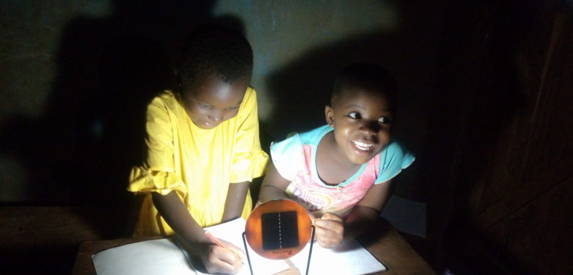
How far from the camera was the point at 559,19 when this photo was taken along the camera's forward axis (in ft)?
4.10

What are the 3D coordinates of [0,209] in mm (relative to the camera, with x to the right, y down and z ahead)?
(-959, 240, 1318)

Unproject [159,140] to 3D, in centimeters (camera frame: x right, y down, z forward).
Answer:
(-32, 1, 100)

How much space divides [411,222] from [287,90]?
0.68 m

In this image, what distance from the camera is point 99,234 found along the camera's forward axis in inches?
54.4

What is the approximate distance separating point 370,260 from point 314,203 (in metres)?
0.30

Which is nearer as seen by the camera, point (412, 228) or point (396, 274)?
point (396, 274)

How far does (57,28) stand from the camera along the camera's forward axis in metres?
1.36

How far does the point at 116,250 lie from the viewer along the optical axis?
2.96 ft

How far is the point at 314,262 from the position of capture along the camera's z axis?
927 millimetres

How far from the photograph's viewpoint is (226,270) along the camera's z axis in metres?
0.84

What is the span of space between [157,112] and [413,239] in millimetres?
1067

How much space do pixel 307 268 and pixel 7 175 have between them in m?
1.38

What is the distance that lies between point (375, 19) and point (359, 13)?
7 cm

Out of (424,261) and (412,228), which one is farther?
(412,228)

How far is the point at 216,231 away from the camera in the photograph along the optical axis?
3.30 ft

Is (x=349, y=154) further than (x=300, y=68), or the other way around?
(x=300, y=68)

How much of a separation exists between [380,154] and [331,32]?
0.55 meters

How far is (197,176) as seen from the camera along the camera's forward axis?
3.74ft

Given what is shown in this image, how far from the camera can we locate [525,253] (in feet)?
4.93

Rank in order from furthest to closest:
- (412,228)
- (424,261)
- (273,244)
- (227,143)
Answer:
(412,228)
(227,143)
(424,261)
(273,244)

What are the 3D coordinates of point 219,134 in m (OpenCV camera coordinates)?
(-0.19, -0.01, 1.14)

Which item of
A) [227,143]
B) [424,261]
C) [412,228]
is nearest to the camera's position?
[424,261]
